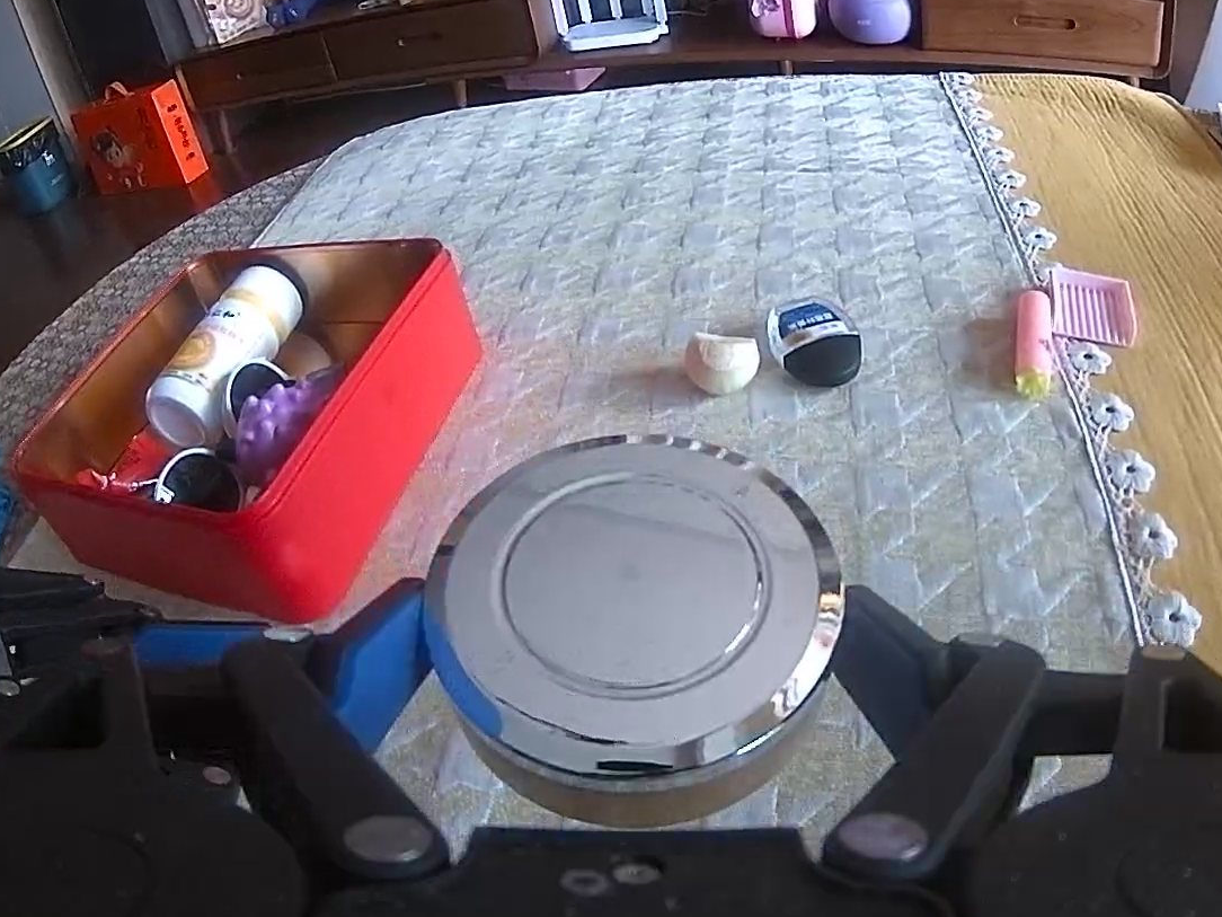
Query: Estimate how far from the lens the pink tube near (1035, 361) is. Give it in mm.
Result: 327 mm.
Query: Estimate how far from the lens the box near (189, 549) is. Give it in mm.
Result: 284 mm.
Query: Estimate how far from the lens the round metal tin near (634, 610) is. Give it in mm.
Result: 110 mm.
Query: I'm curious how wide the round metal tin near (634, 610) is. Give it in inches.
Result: 2.2 in.
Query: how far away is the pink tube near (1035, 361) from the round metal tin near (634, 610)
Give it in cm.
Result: 27.8 cm.
